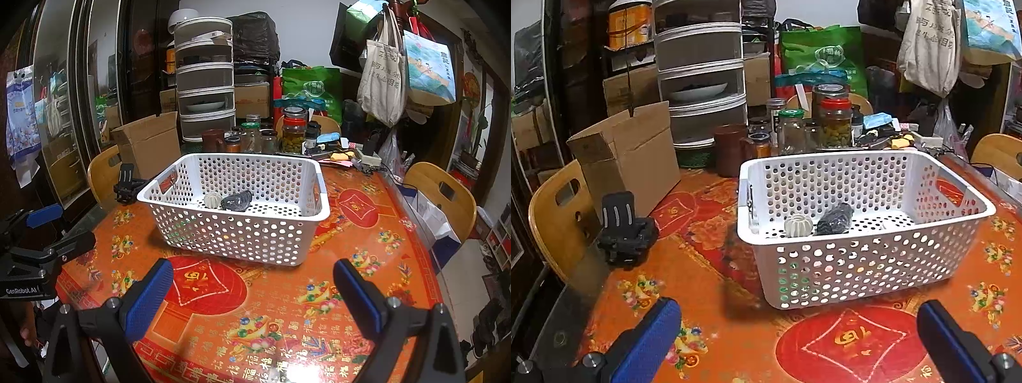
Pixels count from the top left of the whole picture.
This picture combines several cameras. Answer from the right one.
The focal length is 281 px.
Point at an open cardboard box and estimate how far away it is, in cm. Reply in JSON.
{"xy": [629, 159], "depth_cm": 43.1}
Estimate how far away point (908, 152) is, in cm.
43.8
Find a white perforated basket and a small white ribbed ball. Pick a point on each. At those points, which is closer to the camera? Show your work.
White perforated basket: at (866, 268), depth ≈ 28.3 cm
Small white ribbed ball: at (798, 225), depth ≈ 41.9 cm
Comparison: 28.3 < 41.9
Closer: white perforated basket
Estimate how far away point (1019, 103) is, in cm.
166.3
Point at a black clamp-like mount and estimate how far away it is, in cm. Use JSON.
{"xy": [625, 231], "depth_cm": 38.3}
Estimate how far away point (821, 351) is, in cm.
28.2
